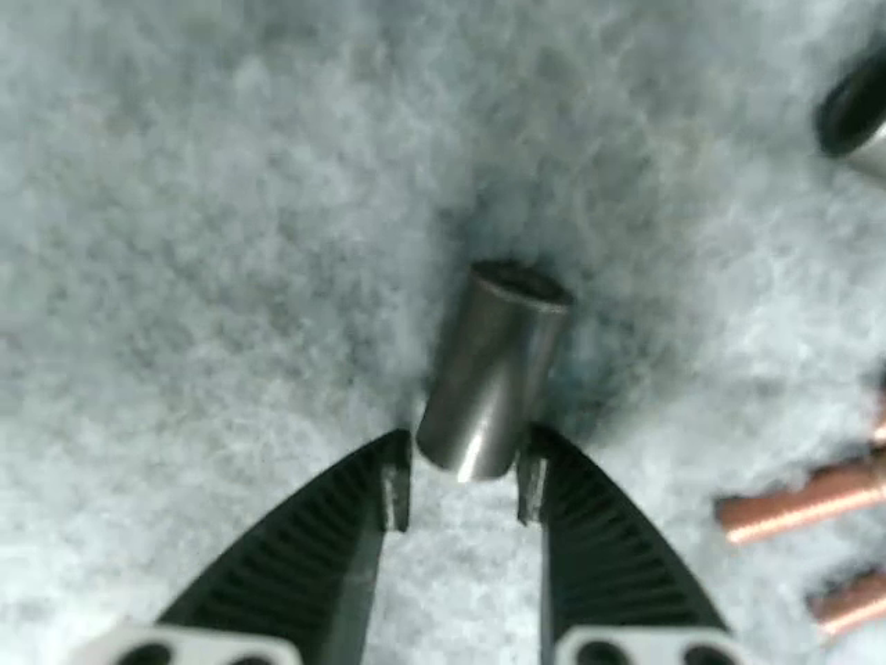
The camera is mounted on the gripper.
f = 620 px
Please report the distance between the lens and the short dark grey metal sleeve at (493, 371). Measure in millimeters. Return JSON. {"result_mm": 100}
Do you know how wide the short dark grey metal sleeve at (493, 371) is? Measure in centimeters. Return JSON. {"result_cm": 1.8}
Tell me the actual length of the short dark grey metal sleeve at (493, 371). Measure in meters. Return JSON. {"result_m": 0.037}
